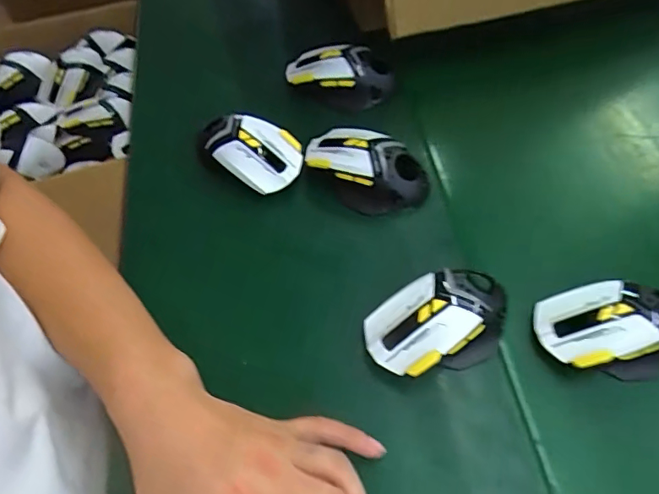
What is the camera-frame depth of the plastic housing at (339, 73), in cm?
55.3
